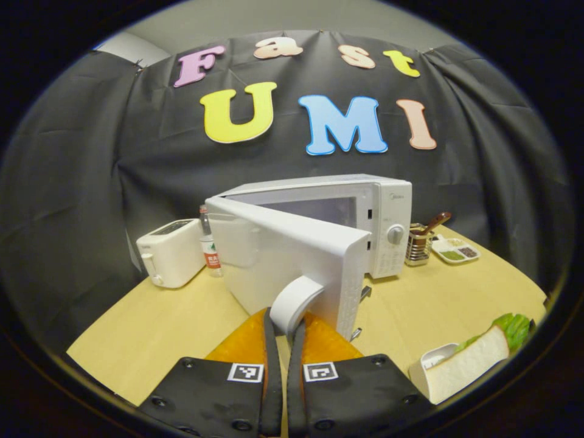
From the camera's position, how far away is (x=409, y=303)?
1.086ft

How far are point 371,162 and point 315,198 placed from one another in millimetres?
516

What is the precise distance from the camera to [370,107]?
69.1cm

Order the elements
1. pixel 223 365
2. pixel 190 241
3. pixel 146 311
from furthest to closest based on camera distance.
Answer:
pixel 190 241, pixel 146 311, pixel 223 365

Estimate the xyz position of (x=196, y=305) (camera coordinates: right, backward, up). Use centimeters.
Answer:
(-23.1, -38.9, -24.0)

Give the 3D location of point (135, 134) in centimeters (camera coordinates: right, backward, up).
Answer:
(-76.7, -64.5, 48.9)

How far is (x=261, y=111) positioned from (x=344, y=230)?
763 mm

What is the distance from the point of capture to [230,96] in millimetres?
654

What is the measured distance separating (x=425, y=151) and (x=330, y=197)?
73.9 cm

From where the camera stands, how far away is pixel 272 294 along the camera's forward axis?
192 mm

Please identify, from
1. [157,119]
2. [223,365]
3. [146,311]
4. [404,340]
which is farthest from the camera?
[157,119]

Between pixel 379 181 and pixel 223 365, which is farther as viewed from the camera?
pixel 379 181

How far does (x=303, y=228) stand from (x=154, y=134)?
0.944 metres

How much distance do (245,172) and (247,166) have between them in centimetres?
2.9

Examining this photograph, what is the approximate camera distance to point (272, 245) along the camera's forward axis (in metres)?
0.167

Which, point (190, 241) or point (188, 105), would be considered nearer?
point (190, 241)

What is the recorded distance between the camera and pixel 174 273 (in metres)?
0.446

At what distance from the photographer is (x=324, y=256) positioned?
4.73 inches

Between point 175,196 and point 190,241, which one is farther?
point 175,196

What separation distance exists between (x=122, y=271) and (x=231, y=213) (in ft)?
2.871

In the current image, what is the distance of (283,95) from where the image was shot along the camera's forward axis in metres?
0.669

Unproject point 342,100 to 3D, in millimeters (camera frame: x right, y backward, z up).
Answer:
(227, -684, 587)

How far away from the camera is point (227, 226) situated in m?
0.258
